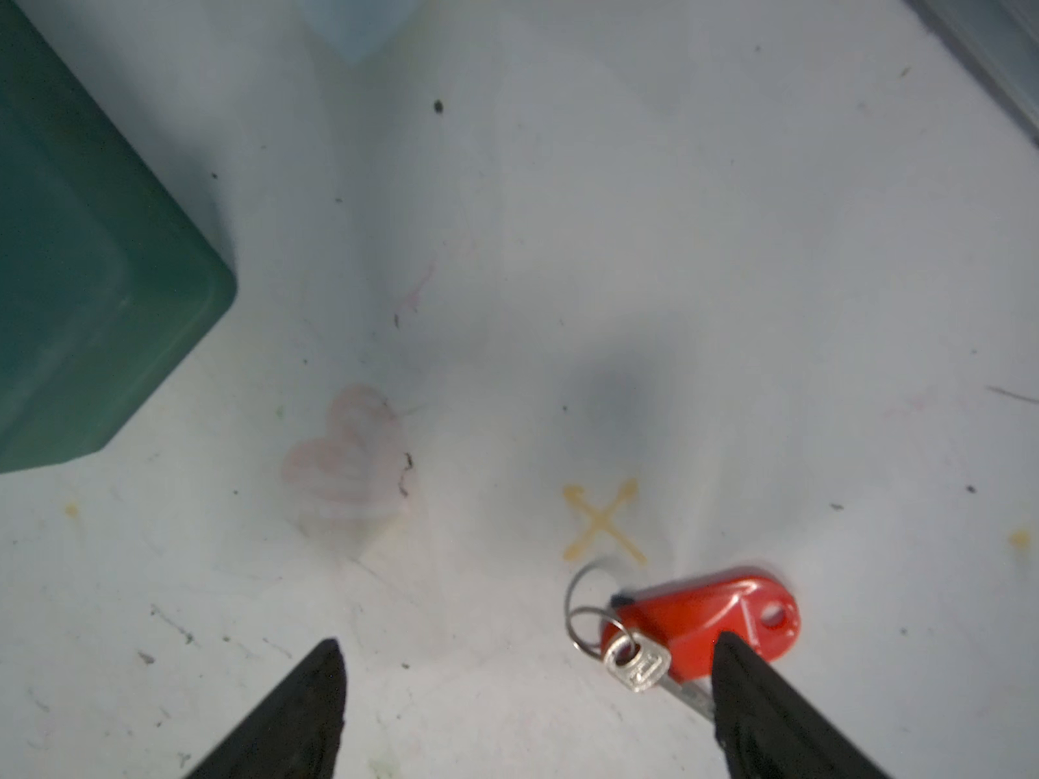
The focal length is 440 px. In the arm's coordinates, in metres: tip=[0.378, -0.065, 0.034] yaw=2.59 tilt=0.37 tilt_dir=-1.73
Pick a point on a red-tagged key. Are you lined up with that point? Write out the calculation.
Red-tagged key: pixel (687, 615)
Spot straight below the gripper: (530, 600)
Offset right in the picture ≈ 0.040 m
Offset up in the picture ≈ -0.001 m
Picture right, in the arm's axes = (cos(yaw), sin(yaw)) = (cos(2.59), sin(2.59)) = (-0.852, 0.524)
Picture up, in the arm's axes = (-sin(yaw), cos(yaw)) = (-0.524, -0.852)
Move = offset right × picture right + offset up × picture up = 0.040 × (-0.852, 0.524) + (-0.001) × (-0.524, -0.852) = (-0.034, 0.022) m
Goal = tip + move = (0.378, -0.065) + (-0.034, 0.022) = (0.344, -0.043) m
Distance to move = √((-0.034)² + 0.022²) = 0.040 m
Lined up (within 0.02 m)? 0.040 ≥ 0.02, so no
